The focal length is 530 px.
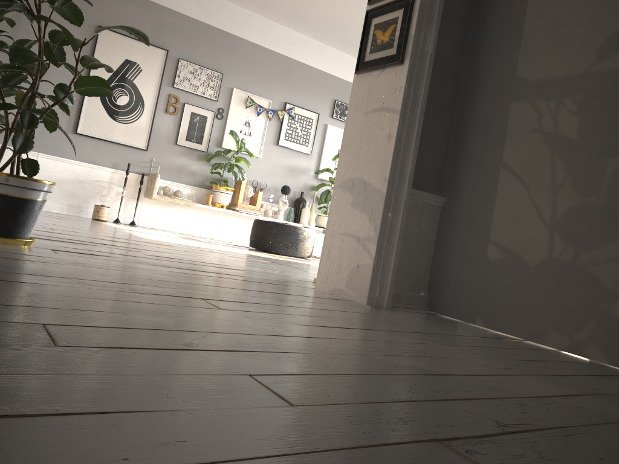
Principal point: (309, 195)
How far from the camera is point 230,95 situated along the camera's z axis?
6.90m

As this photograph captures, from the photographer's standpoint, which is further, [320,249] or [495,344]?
[320,249]

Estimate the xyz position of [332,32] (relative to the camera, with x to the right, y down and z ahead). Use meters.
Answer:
(0.31, -2.19, 7.21)

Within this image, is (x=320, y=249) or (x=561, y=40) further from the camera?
(x=320, y=249)

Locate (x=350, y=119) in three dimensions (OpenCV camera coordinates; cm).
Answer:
(22, -41, 287)

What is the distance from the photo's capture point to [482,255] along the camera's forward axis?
2.56 meters

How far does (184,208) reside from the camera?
662 centimetres

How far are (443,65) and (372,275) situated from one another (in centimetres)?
116

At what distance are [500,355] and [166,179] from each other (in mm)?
5310

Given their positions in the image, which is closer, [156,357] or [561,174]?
[156,357]

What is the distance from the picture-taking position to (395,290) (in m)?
2.66

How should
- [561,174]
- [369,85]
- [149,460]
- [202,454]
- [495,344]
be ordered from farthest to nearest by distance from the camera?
[369,85]
[561,174]
[495,344]
[202,454]
[149,460]

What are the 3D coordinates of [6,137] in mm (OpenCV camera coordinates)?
(-1318, -252, 2325)

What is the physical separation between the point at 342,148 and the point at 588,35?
126 centimetres

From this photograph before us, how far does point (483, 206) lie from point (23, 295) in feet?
6.64

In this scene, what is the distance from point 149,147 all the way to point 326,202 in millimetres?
2492

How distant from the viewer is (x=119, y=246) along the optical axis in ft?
10.4

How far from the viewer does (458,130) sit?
9.27 feet

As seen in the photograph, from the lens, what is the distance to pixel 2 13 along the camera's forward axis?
219cm

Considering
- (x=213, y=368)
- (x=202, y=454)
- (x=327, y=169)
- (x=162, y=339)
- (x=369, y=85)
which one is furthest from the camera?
(x=327, y=169)

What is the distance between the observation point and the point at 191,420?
0.73 m

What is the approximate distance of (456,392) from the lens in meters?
1.16

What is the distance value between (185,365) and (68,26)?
5767mm
